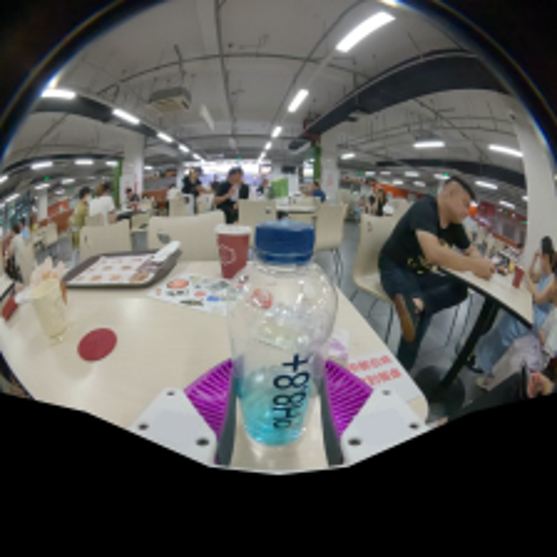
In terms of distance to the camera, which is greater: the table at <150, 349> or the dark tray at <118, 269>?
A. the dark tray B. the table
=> A
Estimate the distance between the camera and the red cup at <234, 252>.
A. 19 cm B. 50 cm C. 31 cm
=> B
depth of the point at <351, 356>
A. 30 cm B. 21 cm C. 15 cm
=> A
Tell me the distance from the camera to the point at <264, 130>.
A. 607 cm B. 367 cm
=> A
